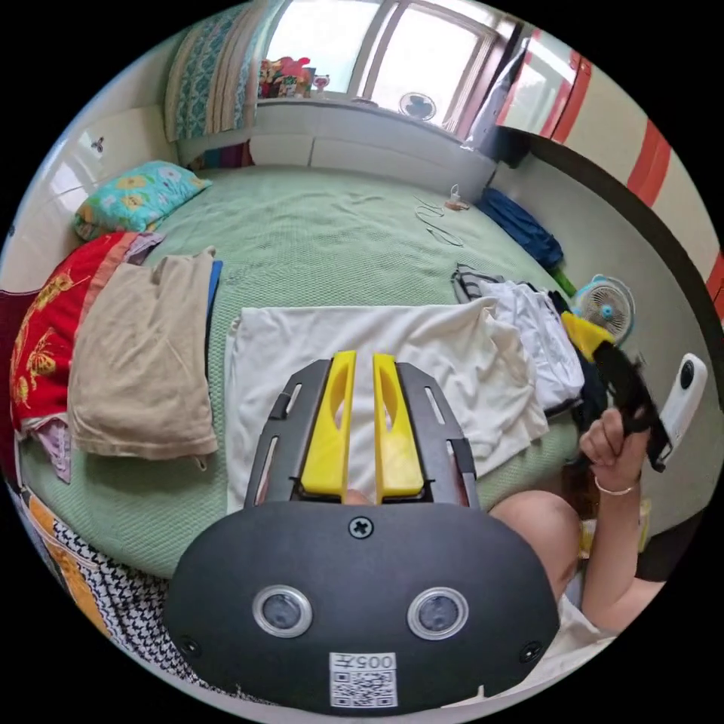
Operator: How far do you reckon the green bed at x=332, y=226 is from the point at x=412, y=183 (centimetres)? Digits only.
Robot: 132.6
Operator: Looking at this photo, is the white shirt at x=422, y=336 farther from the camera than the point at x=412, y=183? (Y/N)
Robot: N
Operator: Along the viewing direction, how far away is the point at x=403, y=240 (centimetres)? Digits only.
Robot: 66.0
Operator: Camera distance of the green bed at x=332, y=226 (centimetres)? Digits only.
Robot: 60.4
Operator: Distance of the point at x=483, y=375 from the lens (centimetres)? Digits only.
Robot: 42.4
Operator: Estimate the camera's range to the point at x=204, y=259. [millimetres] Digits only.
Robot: 340
